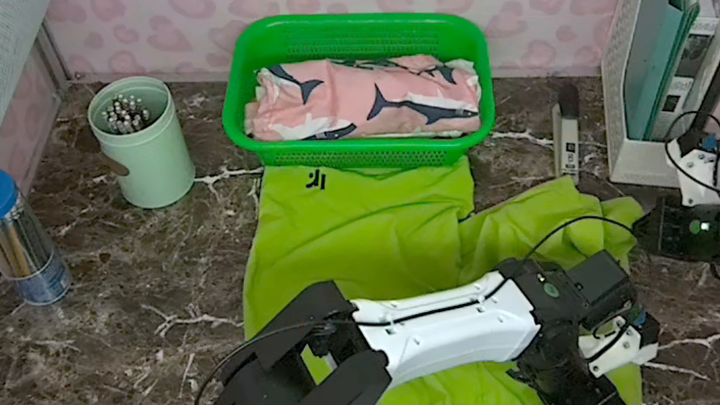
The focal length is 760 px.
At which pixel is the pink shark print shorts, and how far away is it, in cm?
(405, 96), 100.6 cm
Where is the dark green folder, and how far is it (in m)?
(667, 22), 0.879 m
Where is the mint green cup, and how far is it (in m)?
(138, 123), 0.947 m
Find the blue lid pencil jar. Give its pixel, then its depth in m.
(19, 245), 0.883 m
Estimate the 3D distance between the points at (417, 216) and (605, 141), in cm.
32.4
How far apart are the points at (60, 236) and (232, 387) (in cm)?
58.6
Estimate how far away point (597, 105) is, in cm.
119.3
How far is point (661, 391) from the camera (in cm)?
90.1
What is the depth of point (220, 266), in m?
1.018
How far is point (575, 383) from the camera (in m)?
0.771
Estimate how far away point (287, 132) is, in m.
1.024
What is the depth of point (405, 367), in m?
0.552
